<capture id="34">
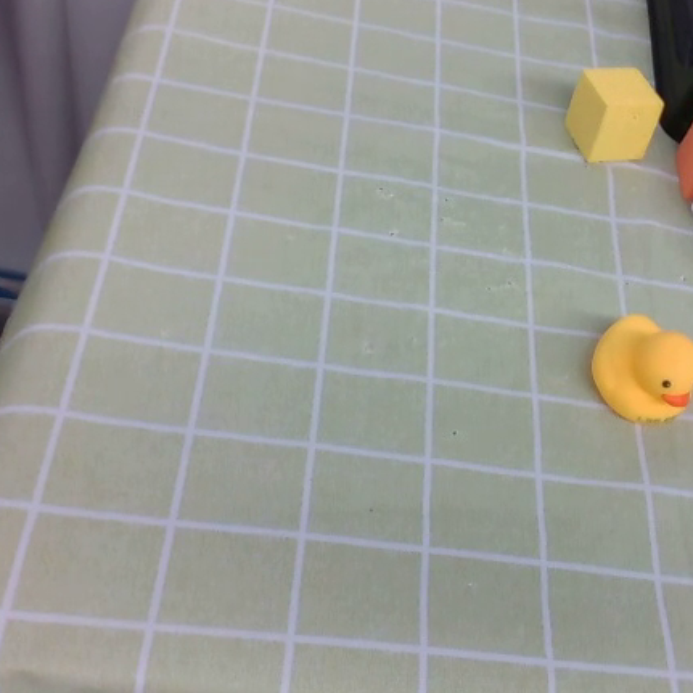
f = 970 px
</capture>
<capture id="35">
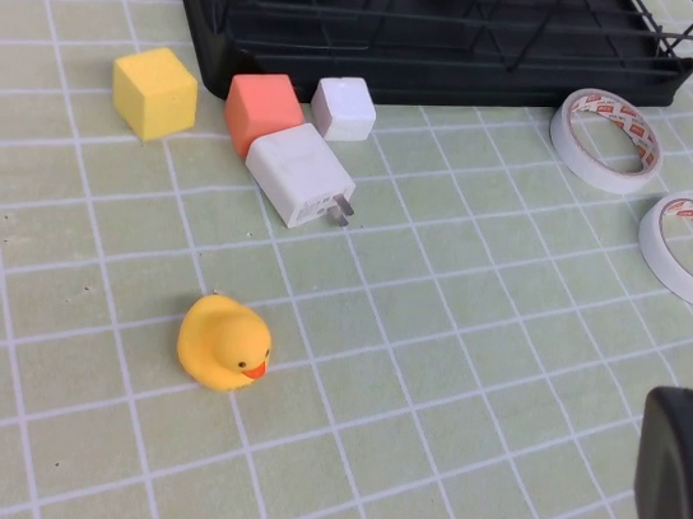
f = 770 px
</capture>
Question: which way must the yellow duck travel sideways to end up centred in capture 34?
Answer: left

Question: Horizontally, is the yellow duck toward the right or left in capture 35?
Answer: left

